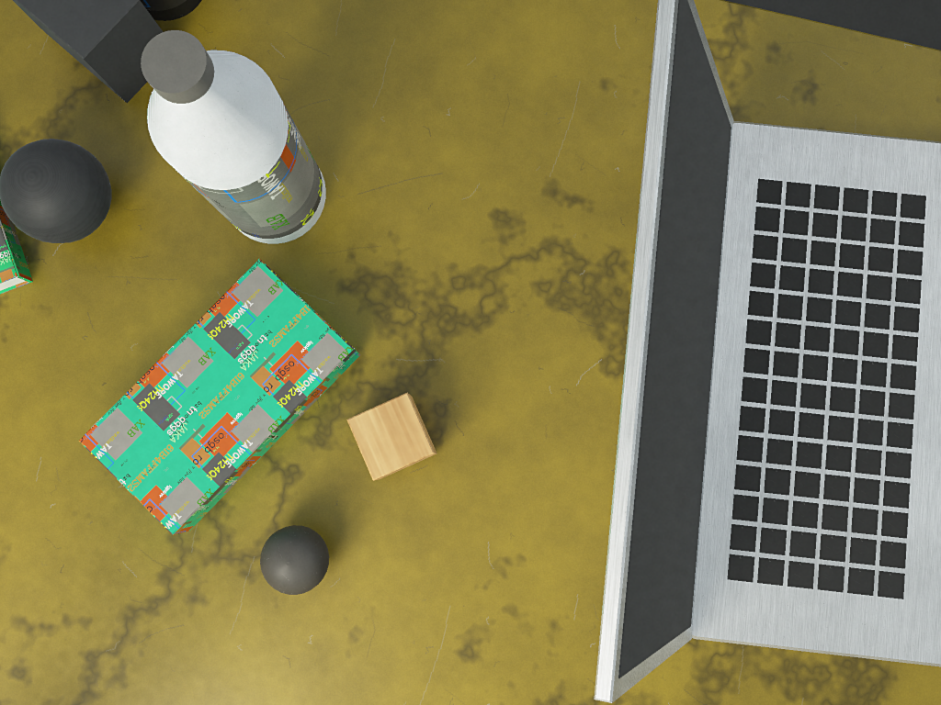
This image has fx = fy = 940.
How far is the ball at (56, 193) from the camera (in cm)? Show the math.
Real size ≈ 6.5 cm
Opposite edges: (56, 139), (56, 242)
Size in pixels = 242 - 139 = 103 px
Distance = focal length * real size / size in pixels = 940 * 6.5 / 103 = 59.3 cm
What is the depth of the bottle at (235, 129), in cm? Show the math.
Real size ≈ 6.5 cm
Opposite edges: (186, 179), (275, 90)
Size in pixels = sqrt((275 - 186)^2 + (179 - 90)^2) = 126 px
Distance = focal length * real size / size in pixels = 940 * 6.5 / 126 = 48.5 cm
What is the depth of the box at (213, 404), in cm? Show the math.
Real size ≈ 15.9 cm
Opposite edges: (129, 490), (310, 307)
Size in pixels = sqrt((310 - 129)^2 + (490 - 307)^2) = 257 px
Distance = focal length * real size / size in pixels = 940 * 15.9 / 257 = 58.2 cm
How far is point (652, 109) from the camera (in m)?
0.436
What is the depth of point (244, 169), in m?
0.491
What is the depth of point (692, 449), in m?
0.555
